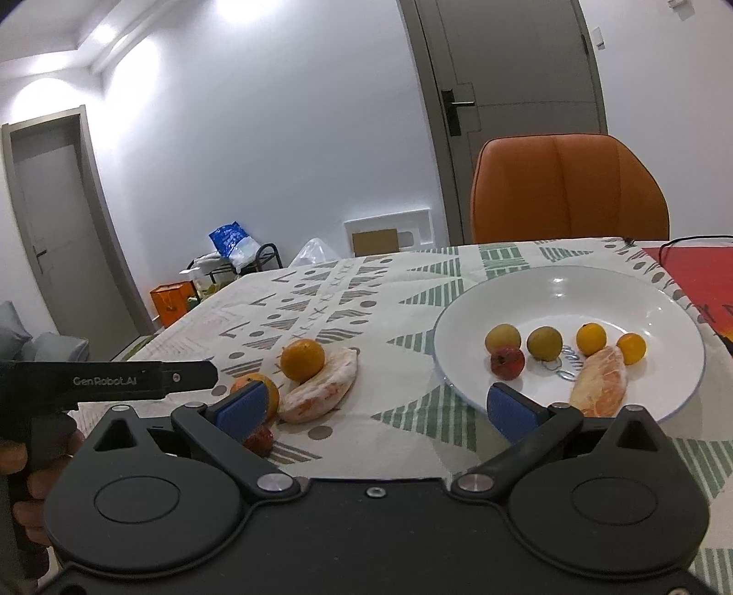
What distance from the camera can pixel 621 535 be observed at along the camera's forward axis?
3.4 centimetres

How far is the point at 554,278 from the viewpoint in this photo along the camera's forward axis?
287mm

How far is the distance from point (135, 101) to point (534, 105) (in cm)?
257.1

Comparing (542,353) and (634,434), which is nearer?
(634,434)

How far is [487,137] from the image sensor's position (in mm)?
1419

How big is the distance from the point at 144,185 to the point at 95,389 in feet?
8.57

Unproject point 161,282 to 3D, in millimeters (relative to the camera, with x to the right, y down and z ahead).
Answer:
(-1737, -161, 2372)

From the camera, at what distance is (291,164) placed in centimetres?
171.8

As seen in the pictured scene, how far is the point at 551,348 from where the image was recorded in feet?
0.74

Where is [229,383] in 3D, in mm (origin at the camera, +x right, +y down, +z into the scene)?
(-142, 79, 305)

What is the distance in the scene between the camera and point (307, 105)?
5.065 feet

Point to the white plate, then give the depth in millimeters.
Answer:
(649, 309), 216 millimeters

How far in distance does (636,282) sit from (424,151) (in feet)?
4.86

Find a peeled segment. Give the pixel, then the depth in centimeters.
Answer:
(321, 387), 24.9 centimeters

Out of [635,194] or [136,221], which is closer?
[635,194]

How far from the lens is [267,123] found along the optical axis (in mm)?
1632

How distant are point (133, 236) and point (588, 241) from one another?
9.623ft

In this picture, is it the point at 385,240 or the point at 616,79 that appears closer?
the point at 616,79

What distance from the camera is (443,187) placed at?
5.218ft
